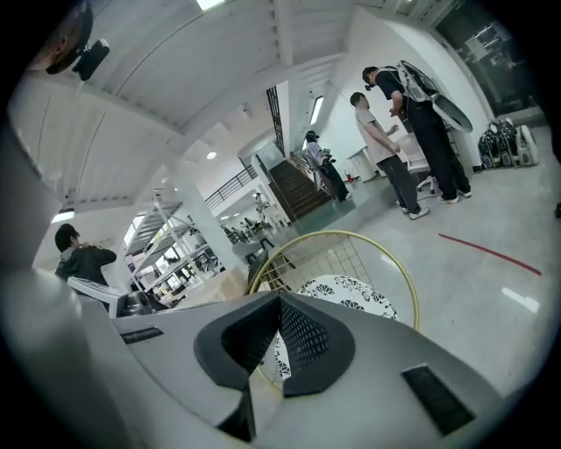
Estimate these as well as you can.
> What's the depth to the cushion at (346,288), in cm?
Approximately 39.0 centimeters.
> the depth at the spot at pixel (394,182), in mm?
Approximately 1203 millimeters.
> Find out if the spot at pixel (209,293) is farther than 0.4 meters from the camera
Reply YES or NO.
YES.
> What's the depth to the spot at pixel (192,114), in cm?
Approximately 144.2 centimeters.
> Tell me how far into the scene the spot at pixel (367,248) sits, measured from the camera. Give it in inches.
Approximately 50.4 inches.
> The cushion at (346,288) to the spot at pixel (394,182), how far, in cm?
Approximately 150.9 centimeters.
